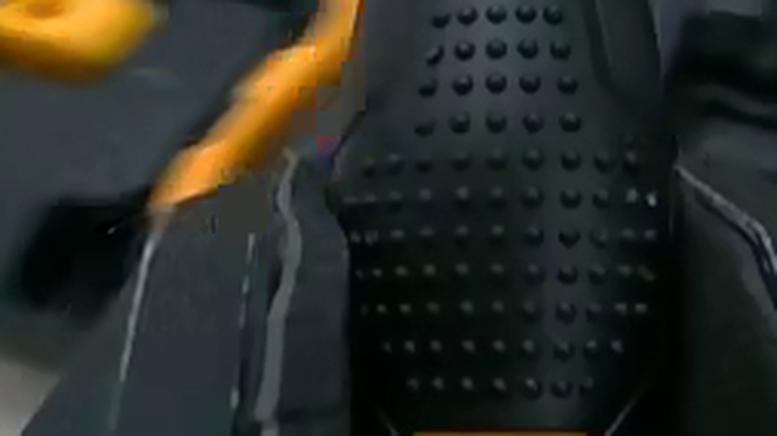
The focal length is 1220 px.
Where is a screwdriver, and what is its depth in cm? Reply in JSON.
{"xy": [508, 151], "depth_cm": 7.9}
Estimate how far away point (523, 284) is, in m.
0.078
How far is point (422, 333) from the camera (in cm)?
7.9
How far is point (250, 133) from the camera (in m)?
0.207
